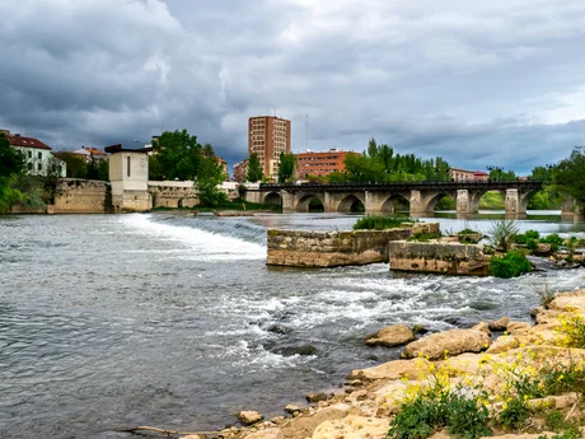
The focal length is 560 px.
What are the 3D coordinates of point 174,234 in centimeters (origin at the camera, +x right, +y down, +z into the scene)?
(-799, 104, 3845)

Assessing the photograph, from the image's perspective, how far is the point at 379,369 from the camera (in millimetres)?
8060

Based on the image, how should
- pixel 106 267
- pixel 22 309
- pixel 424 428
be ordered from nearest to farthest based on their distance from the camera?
pixel 424 428
pixel 22 309
pixel 106 267

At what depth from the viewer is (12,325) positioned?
11718 mm

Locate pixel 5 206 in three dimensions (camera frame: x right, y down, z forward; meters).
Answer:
(-37.34, -1.66, 73.80)

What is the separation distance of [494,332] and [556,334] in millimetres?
2155

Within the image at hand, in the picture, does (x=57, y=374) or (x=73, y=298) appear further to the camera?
(x=73, y=298)

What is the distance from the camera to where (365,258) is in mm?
19822

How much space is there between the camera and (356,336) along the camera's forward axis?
34.0ft

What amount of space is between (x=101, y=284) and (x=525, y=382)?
1413cm

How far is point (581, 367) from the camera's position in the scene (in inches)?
224

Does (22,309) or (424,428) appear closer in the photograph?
(424,428)

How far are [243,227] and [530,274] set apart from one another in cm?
2265

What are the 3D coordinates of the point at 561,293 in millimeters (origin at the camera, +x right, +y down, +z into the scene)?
(6186, 1696, 12981)

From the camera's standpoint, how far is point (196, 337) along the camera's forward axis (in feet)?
34.5

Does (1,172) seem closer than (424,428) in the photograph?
No

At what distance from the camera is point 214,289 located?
51.4ft

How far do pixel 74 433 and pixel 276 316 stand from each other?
237 inches

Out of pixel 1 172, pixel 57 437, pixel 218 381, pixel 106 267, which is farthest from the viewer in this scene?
pixel 1 172

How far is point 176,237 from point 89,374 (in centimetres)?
2789

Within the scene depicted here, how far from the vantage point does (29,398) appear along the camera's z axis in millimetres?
7534

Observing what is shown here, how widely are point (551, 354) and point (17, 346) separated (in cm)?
865

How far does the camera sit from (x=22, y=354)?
31.5ft
